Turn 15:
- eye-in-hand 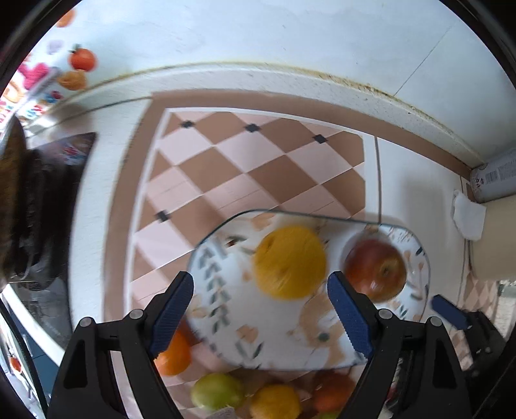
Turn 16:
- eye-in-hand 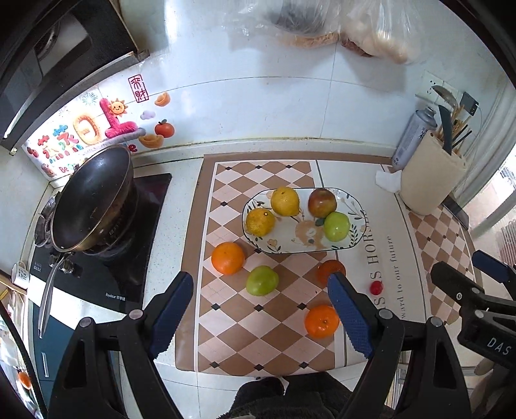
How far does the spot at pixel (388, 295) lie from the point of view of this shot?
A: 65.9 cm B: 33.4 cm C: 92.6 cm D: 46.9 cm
B
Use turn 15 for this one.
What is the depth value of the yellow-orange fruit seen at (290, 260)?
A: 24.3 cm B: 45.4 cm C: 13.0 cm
C
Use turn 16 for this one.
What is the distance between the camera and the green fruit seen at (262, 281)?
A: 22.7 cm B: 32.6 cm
B
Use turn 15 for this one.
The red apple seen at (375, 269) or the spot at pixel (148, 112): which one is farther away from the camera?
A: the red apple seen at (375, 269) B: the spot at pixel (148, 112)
B
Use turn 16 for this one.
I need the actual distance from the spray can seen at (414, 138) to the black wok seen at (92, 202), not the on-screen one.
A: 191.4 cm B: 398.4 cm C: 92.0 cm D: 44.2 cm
C
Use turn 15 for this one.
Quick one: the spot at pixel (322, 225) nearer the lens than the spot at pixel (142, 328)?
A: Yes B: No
B
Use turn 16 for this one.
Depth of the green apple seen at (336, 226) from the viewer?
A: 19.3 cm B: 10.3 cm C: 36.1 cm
C
